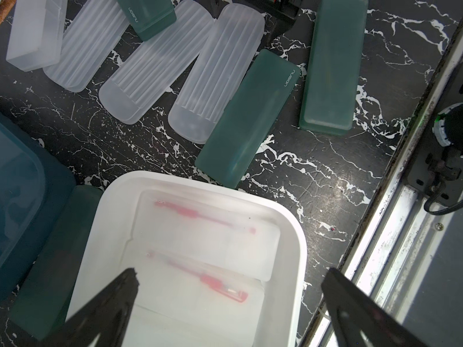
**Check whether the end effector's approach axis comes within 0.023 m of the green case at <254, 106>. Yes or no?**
no

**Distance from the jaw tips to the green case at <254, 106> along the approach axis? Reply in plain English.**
Depth-wise, along the approach, the green case at <254, 106> lies in front of the fingers by 22.8 cm.

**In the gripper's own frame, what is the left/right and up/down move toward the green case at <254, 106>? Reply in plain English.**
The in-plane displacement from the gripper axis to the green case at <254, 106> amounts to 3.3 cm right and 3.7 cm up.

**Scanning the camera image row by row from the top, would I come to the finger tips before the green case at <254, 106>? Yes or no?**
No.

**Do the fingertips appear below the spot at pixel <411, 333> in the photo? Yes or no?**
No.

